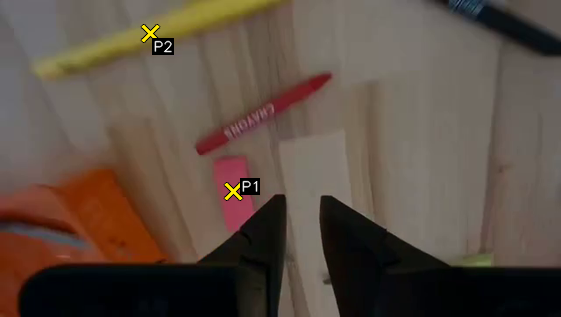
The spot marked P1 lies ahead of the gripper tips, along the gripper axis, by 3 inches.
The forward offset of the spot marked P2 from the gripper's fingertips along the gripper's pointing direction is 2 inches.
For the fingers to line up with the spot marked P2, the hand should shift 3 inches to the left.
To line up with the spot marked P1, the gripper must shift left.
